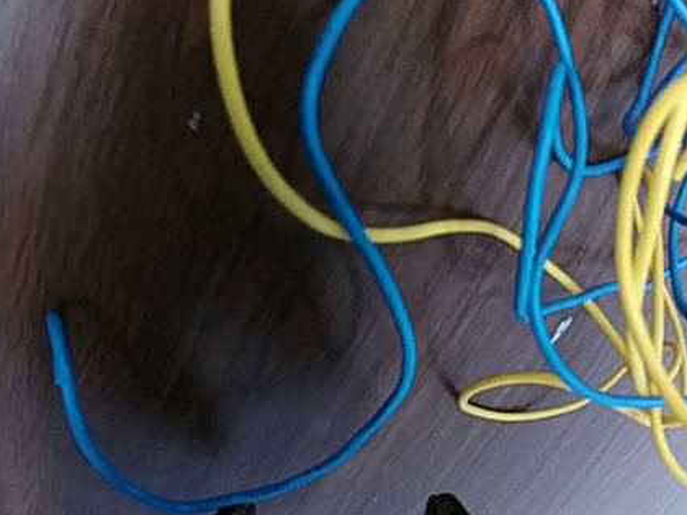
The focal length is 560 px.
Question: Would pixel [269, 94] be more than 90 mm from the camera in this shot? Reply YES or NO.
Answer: NO

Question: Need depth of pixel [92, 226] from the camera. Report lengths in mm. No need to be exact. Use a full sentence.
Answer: From the lens, pixel [92, 226] is about 67 mm away.

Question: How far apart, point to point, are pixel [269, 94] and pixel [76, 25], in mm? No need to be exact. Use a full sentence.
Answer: The straight-line distance between pixel [269, 94] and pixel [76, 25] is 26 mm.

